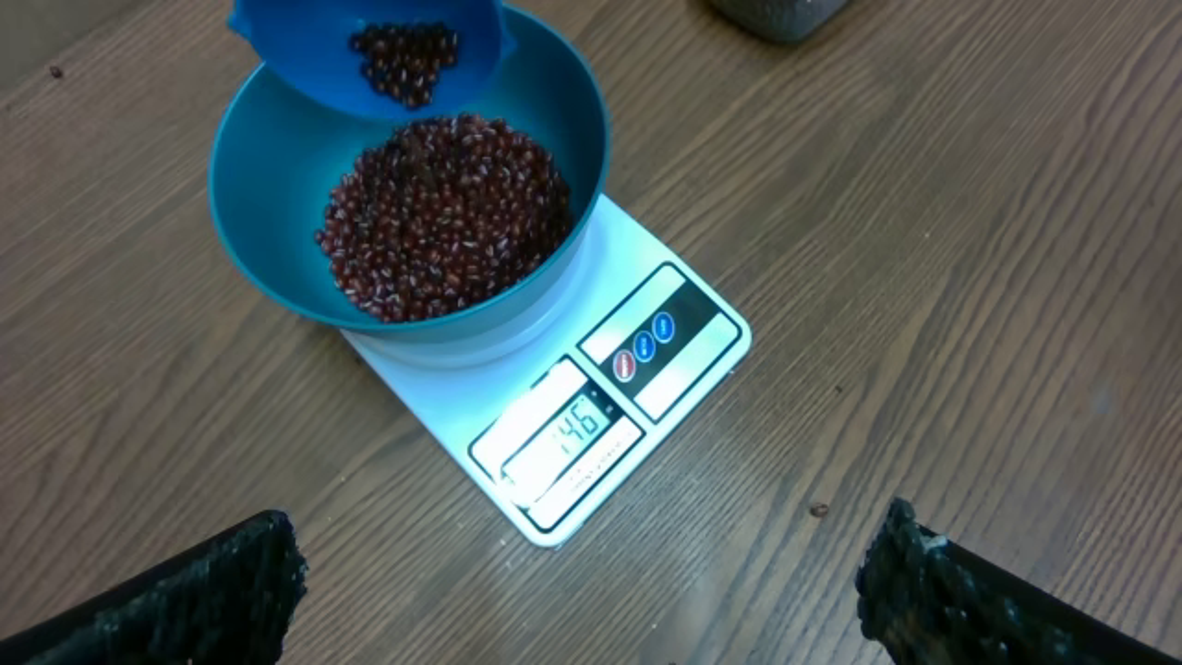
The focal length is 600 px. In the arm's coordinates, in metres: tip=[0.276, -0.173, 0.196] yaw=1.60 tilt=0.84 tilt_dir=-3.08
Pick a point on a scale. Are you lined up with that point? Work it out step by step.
Scale: at (547, 398)
Spot straight below the gripper: (605, 567)
Offset right in the image ≈ -0.028 m
Offset up in the image ≈ 0.076 m
Image right, in the arm's axes = (cos(yaw), sin(yaw)) = (cos(1.60), sin(1.60)) = (-0.029, 1.000)
Image up, in the arm's axes = (-sin(yaw), cos(yaw)) = (-1.000, -0.029)
Move = offset right * image right + offset up * image up = -0.028 * (-0.029, 1.000) + 0.076 * (-1.000, -0.029) = (-0.075, -0.030) m
Goal = tip + move = (0.276, -0.173) + (-0.075, -0.030) = (0.201, -0.203) m
Distance to move = sqrt((-0.075)^2 + (-0.030)^2) = 0.081 m
Lined up (within 0.02 m)? 0.081 >= 0.02, so no
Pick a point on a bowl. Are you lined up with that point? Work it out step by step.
Bowl: at (289, 145)
Spot straight below the gripper: (605, 567)
Offset right in the image ≈ -0.150 m
Offset up in the image ≈ 0.184 m
Image right, in the arm's axes = (cos(yaw), sin(yaw)) = (cos(1.60), sin(1.60)) = (-0.029, 1.000)
Image up, in the arm's axes = (-sin(yaw), cos(yaw)) = (-1.000, -0.029)
Move = offset right * image right + offset up * image up = -0.150 * (-0.029, 1.000) + 0.184 * (-1.000, -0.029) = (-0.180, -0.155) m
Goal = tip + move = (0.276, -0.173) + (-0.180, -0.155) = (0.096, -0.328) m
Distance to move = sqrt((-0.180)^2 + (-0.155)^2) = 0.238 m
Lined up (within 0.02 m)? 0.238 >= 0.02, so no
